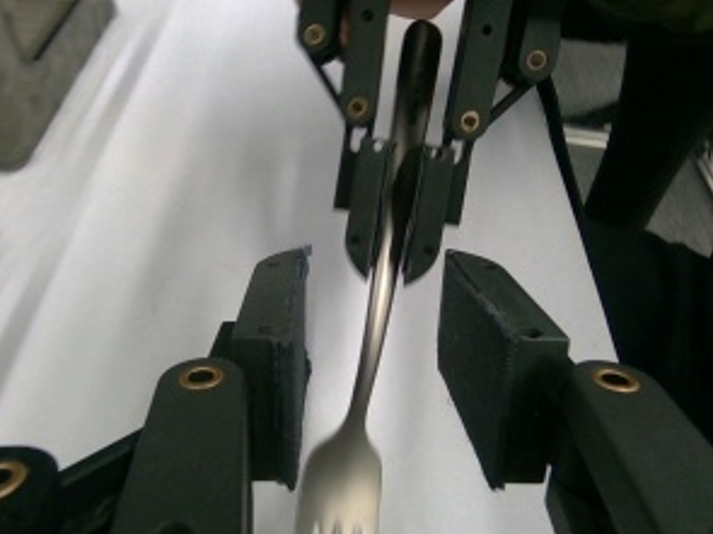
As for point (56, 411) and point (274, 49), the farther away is point (274, 49).
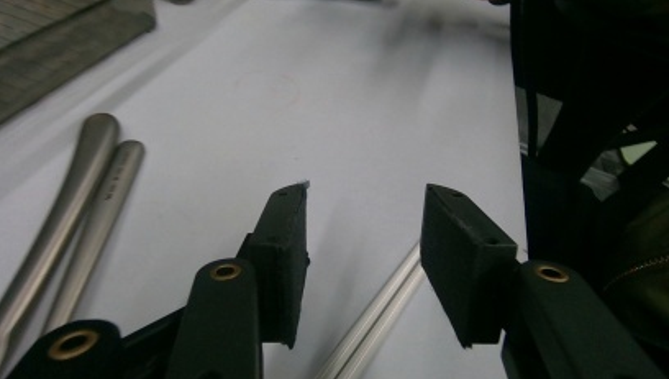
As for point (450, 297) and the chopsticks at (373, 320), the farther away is the chopsticks at (373, 320).
